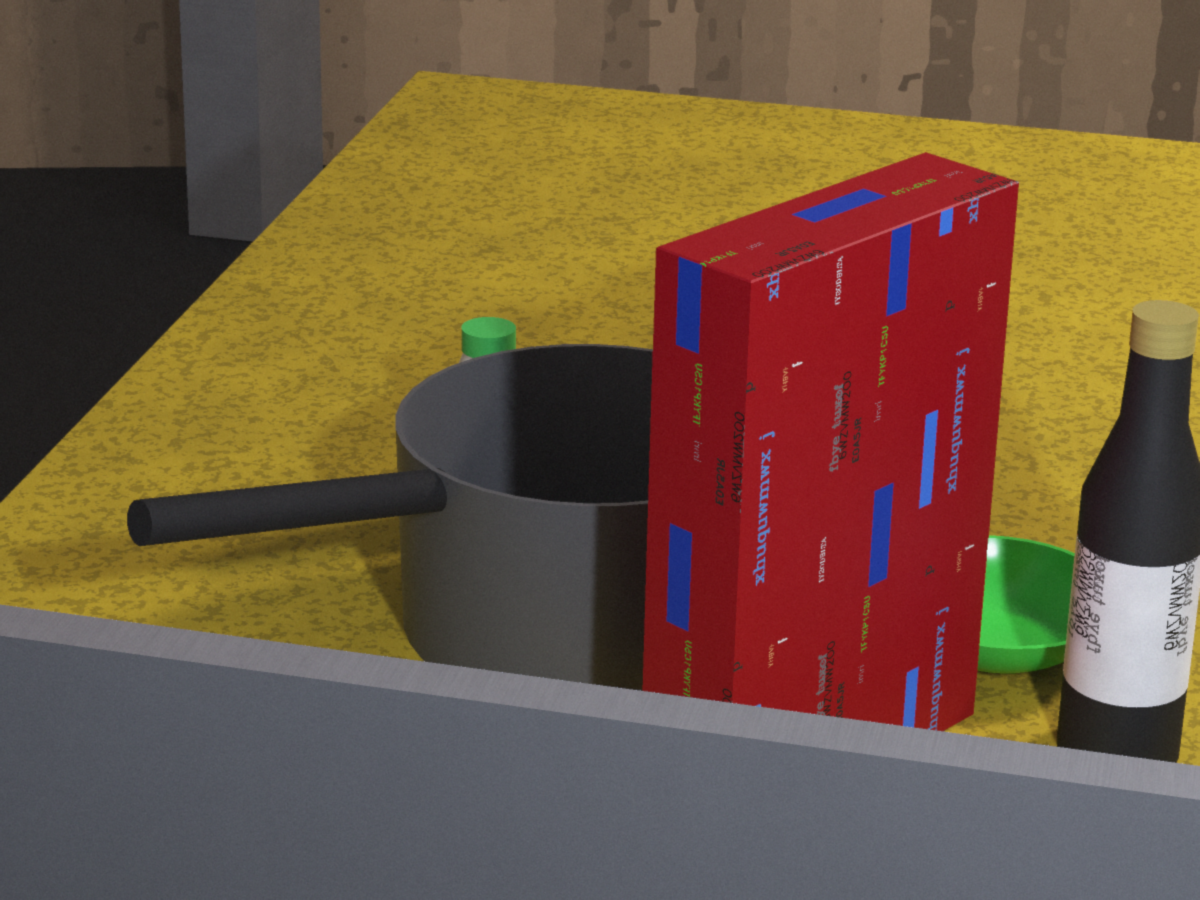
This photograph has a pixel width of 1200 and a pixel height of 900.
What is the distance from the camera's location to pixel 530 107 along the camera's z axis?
2.312 m

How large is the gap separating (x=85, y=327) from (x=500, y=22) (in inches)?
35.44

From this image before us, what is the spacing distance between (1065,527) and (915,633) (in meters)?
0.283

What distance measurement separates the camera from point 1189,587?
1.373 meters

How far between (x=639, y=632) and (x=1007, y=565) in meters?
0.236

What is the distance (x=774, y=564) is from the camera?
1.297 m

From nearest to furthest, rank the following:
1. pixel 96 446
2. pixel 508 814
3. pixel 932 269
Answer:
pixel 508 814 < pixel 932 269 < pixel 96 446

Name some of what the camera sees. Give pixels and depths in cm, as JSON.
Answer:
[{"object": "box", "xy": [830, 447], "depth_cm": 129.9}, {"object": "pot", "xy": [486, 543], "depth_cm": 143.1}]

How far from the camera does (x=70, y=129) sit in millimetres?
4465

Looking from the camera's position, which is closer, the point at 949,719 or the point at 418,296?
the point at 949,719

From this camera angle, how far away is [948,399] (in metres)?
1.355

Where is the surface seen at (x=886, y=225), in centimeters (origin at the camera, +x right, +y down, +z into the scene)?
(12.6, -9.9, 128.4)

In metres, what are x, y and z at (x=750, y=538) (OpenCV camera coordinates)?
(0.066, 0.039, 1.278)

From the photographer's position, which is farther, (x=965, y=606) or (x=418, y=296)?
(x=418, y=296)

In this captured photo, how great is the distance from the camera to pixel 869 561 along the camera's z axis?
135.0 centimetres

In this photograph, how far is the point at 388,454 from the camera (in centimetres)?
172.4

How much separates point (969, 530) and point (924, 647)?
61 mm

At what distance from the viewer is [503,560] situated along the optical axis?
4.693 ft
